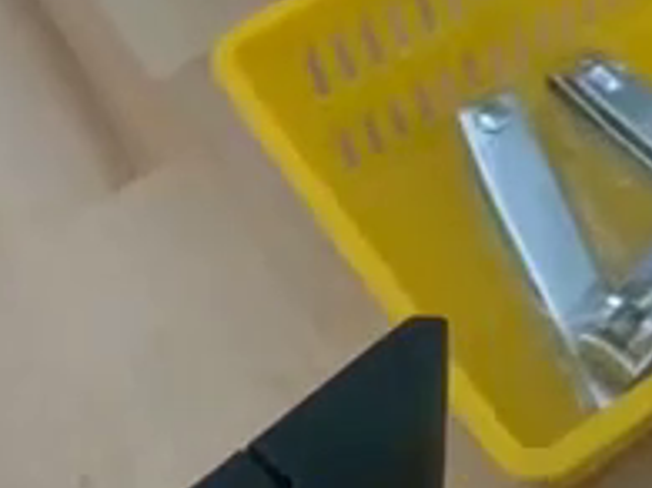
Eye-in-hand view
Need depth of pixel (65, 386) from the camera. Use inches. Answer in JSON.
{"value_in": 10.2}

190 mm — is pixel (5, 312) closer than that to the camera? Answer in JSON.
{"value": false}

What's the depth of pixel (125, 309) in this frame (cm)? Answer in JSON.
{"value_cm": 26.5}

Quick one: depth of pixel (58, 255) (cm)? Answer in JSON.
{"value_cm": 27.7}

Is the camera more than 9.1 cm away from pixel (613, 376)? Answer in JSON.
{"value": true}

